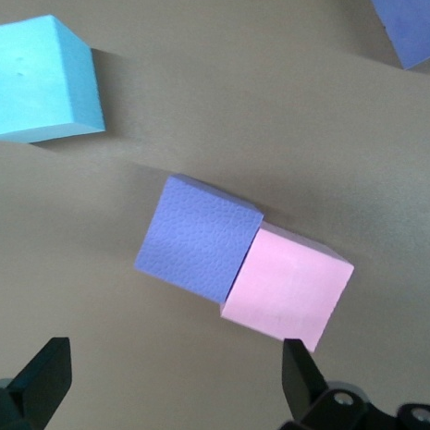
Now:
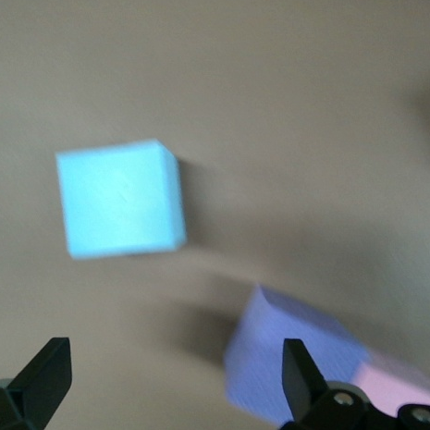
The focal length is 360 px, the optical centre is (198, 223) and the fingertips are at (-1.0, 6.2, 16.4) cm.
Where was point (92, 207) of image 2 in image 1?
out of view
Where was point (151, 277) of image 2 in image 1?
[73, 170]
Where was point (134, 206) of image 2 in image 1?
[33, 83]
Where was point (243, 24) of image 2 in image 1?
out of view
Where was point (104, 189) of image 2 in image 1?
[1, 65]
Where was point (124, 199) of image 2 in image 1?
[22, 75]
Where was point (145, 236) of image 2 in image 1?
[46, 112]
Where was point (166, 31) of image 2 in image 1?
out of view
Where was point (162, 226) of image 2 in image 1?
[63, 102]
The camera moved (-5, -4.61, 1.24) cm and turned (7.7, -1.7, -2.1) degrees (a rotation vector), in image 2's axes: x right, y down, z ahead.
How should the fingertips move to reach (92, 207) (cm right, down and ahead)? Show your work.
Same point in image 1: out of view, so can't triangulate
Depth ≈ 20.7 cm
Right of the camera = (x − centre x) × depth ÷ focal length = (92 − 198) × 20.7 ÷ 360 = -6.1 cm
Down from the camera = (y − centre y) × depth ÷ focal length = (207 − 223) × 20.7 ÷ 360 = -0.9 cm
Offset = (right, down, depth) − fingertips = (-6.1, -0.9, 20.7) − (-1.0, 6.2, 16.4) = (-5.1, -7.1, 4.3) cm
If I closed now, would that point be between the fingertips? no
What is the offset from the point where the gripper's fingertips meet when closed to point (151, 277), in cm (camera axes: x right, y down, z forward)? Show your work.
Same point in image 1: (73, 170)
Lens distortion: small
With the camera's turn undone = (73, 170) rotated by (-7.7, 1.7, 2.1) degrees = (87, 215)
Parallax in x = 87 − 151 = -64 px
Pixels from centre = 87 − 198 = -111 px
Depth = (focal length × move right − pixels from centre × move ahead) ÷ parallax = (360 × (-5) − (-111) × 1.24) ÷ (-64) = (-1800 − (-137.64)) ÷ (-64) = -1662.36 ÷ (-64) = 26.0 cm
Right of the camera = (x − centre x) × depth ÷ focal length = (151 − 198) × 26.0 ÷ 360 = -3.4 cm
Down from the camera = (y − centre y) × depth ÷ focal length = (277 − 223) × 26.0 ÷ 360 = 3.9 cm
Offset = (right, down, depth) − fingertips = (-3.4, 3.9, 26.0) − (-1.0, 6.2, 16.4) = (-2.4, -2.3, 9.6) cm
If I closed now, would that point be between the fingertips? no
